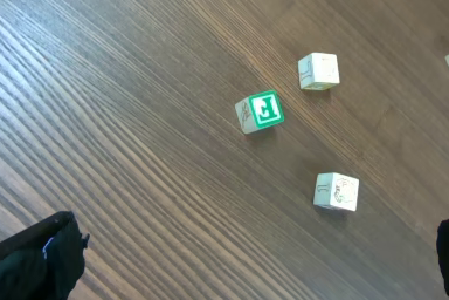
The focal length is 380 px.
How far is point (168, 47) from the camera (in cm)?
34.1
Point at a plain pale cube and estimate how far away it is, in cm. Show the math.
Pixel: (337, 188)
Edge pixels: (316, 188), (356, 193)
Span in pixels = √((356 - 316)² + (193 - 188)²) = 40 px
True span ≈ 3.8 cm
Depth = focal length · true span / span in pixels = 380 · 3.8 / 40 = 36.1 cm
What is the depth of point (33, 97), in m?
0.28
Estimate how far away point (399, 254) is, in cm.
39.7
